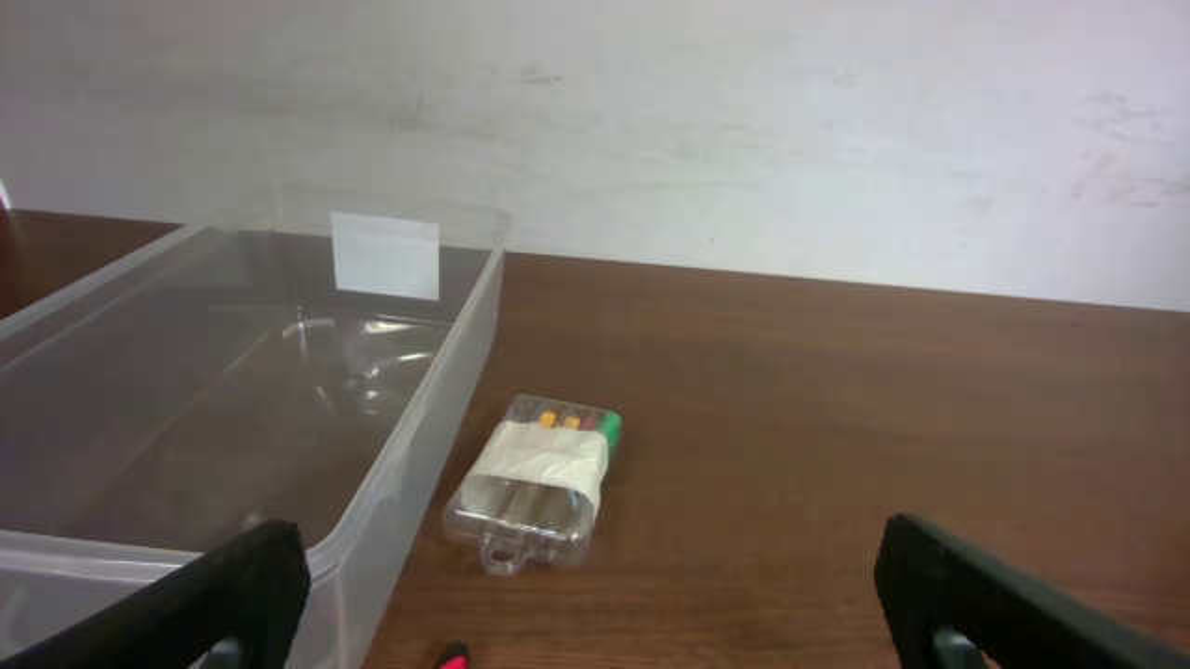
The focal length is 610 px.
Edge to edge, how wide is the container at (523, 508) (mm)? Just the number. 66
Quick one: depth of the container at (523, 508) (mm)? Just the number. 319
